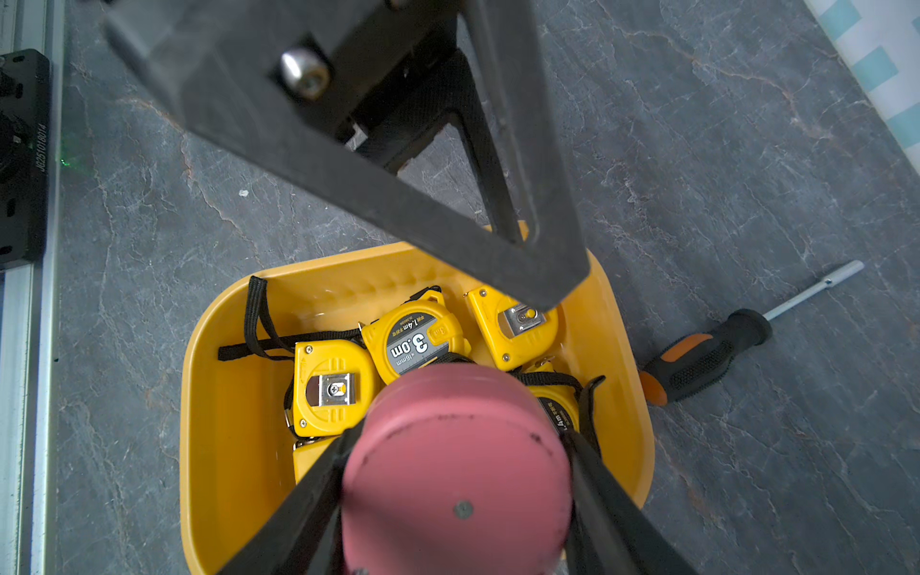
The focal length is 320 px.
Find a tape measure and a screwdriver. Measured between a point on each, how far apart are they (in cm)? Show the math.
Tape measure: at (417, 332), depth ≈ 21.2 cm
Screwdriver: at (695, 362), depth ≈ 21.0 cm
Difference in the image plane ≈ 18.3 cm
Depth difference = 21.2 - 21.0 = 0.2 cm
Distance = √(difference in the image plane² + depth difference²) = √(18.3² + 0.2²) = 18.3 cm
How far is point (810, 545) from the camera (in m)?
0.212
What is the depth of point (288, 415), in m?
0.216
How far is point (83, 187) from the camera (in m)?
0.274
